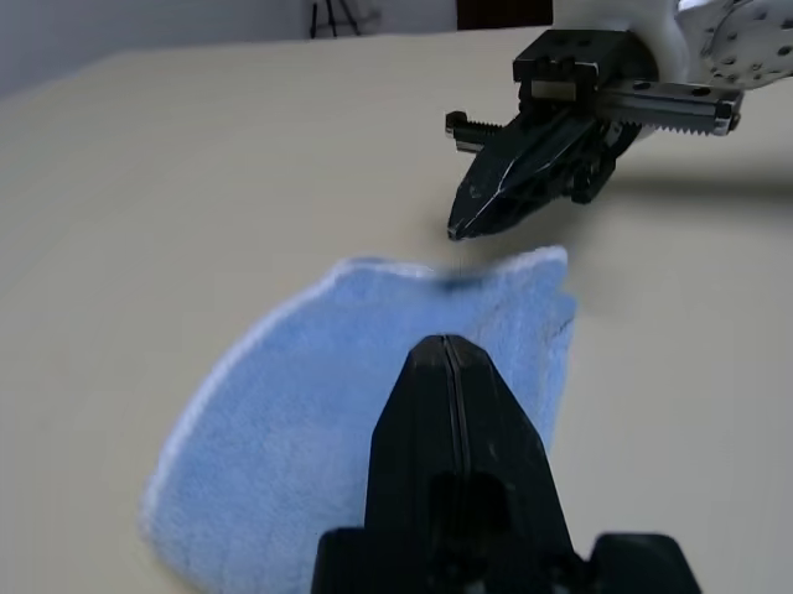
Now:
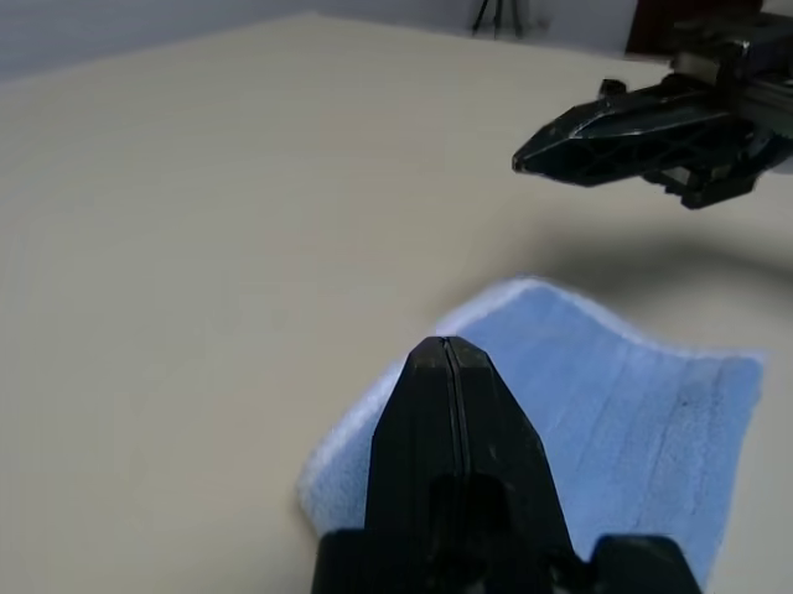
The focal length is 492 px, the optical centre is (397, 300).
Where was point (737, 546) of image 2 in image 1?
[608, 454]
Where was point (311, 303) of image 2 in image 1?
[174, 347]
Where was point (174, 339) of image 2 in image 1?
[26, 428]
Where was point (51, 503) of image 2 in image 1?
out of view
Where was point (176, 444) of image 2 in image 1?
[45, 541]
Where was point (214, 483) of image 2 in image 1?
[95, 567]
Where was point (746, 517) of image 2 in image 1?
[612, 426]
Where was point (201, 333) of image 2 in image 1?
[57, 412]
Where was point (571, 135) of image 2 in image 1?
moved
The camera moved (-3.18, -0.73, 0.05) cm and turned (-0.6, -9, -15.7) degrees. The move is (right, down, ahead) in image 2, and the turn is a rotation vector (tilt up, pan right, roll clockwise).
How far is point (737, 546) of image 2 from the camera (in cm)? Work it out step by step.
Match in image 1: (608, 454)
Lens distortion: small
Corrected for the turn = (608, 454) rotated by (0.6, 9, 15.7) degrees = (650, 526)
Shift in x = 650 - 737 = -87 px
Pixels from centre = 650 - 397 = 253 px
Depth = (focal length · move right - pixels from centre · move ahead) / shift = (492 · (-3.18) - 253 · 0.05) / (-87) = (-1564.56 - 12.65) / (-87) = -1577.21 / (-87) = 18.1 cm
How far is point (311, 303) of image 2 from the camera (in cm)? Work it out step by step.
Match in image 1: (174, 347)
Lens distortion: small
Corrected for the turn = (174, 347) rotated by (0.6, 9, 15.7) degrees = (257, 291)
Shift in x = 257 - 311 = -54 px
Pixels from centre = 257 - 397 = -140 px
Depth = (focal length · move right - pixels from centre · move ahead) / shift = (492 · (-3.18) - (-140) · 0.05) / (-54) = (-1564.56 - (-7)) / (-54) = -1557.56 / (-54) = 28.8 cm
